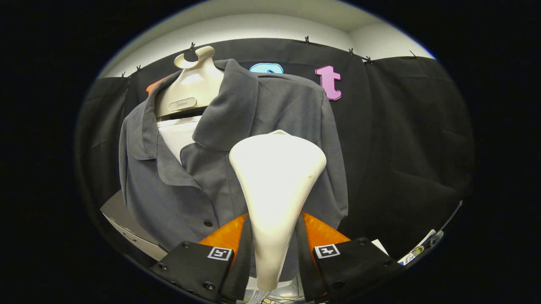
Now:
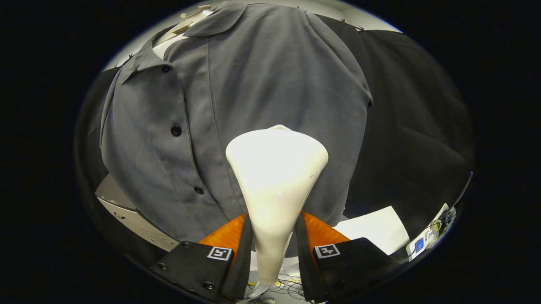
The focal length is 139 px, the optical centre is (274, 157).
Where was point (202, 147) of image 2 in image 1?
hidden
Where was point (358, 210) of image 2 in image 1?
hidden
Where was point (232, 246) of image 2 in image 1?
on the gripper
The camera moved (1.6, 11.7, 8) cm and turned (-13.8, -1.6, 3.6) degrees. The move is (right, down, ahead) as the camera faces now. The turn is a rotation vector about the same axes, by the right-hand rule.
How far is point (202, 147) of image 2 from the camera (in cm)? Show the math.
Match in image 1: hidden, so can't triangulate
Estimated depth ≈ 14.9 cm
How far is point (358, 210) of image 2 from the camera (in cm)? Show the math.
Match in image 1: hidden, so can't triangulate
Estimated depth ≈ 102.1 cm
